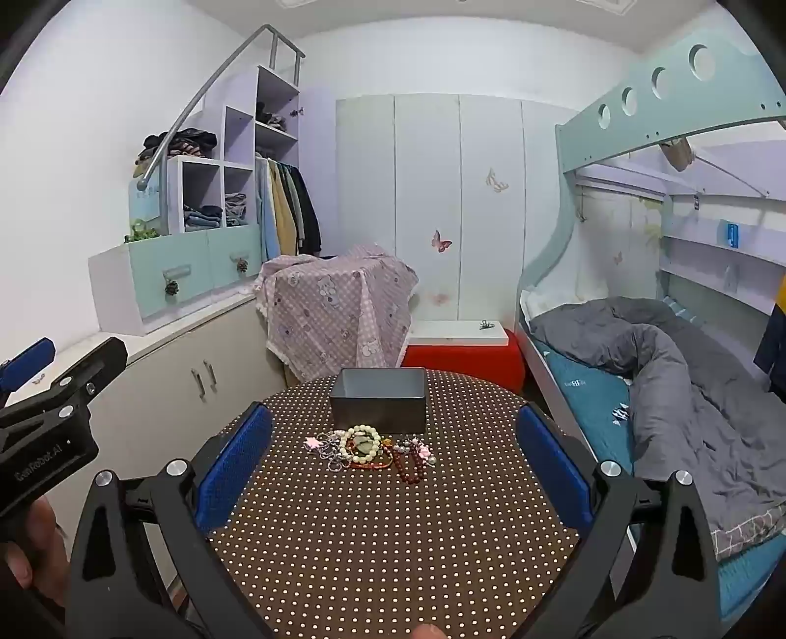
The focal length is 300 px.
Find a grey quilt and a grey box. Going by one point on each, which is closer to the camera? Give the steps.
Grey quilt: pixel (645, 338), depth ≈ 83.3 cm
Grey box: pixel (386, 400), depth ≈ 42.2 cm
Compare the depths: 42.2 < 83.3
Answer: grey box
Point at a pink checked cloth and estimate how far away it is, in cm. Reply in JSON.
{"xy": [337, 313], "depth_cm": 120.2}
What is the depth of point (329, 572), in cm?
21.8
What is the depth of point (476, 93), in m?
1.422
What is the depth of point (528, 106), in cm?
138.6
